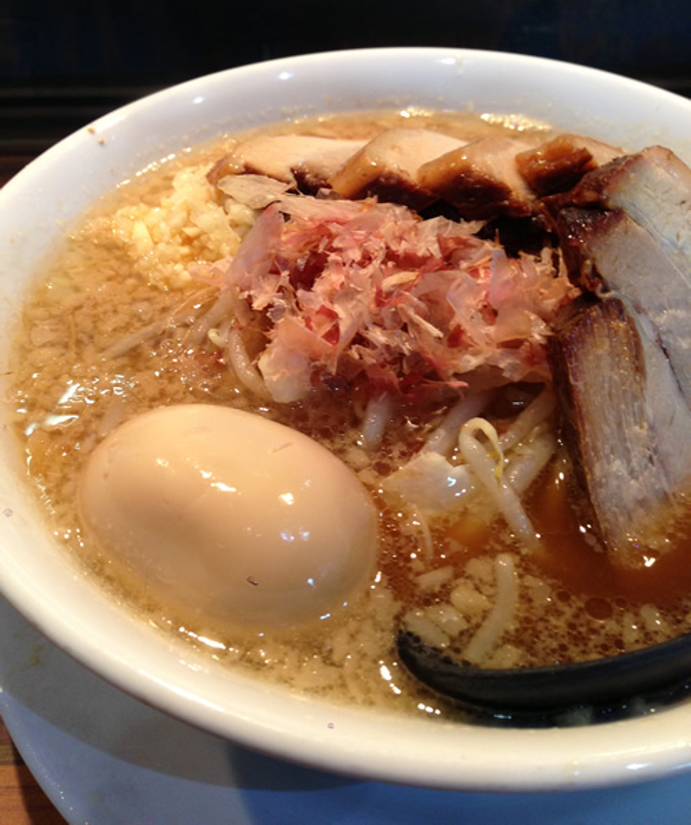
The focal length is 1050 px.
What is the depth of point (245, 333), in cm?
23.7
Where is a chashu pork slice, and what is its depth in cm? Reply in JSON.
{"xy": [288, 159], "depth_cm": 26.9}
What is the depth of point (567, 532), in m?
0.207
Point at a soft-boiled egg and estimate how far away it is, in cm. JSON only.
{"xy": [231, 516], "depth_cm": 19.0}
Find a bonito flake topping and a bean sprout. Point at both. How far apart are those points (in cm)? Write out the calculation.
Bonito flake topping: at (389, 297), depth ≈ 22.1 cm
Bean sprout: at (495, 477), depth ≈ 21.0 cm
Offset in the image plane ≈ 4.3 cm
Depth offset = 22.1 - 21.0 = 1.1 cm
Straight-line distance = √(offset in the image plane² + depth offset²) = √(4.3² + 1.1²) = 4.4 cm
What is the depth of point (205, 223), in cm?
26.1
